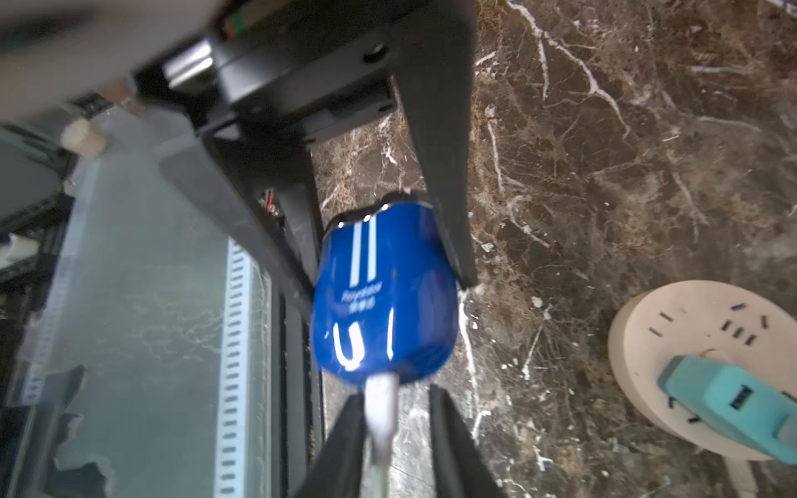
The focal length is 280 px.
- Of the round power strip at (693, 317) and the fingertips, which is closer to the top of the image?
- The round power strip at (693, 317) is closer to the top edge than the fingertips.
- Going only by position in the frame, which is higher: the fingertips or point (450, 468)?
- In the frame, the fingertips appear higher than point (450, 468).
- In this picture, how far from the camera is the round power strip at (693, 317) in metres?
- It's roughly 0.190m from the lens.
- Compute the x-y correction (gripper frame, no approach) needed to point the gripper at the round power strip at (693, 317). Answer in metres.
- Shift 0.201m right and 0.037m down.
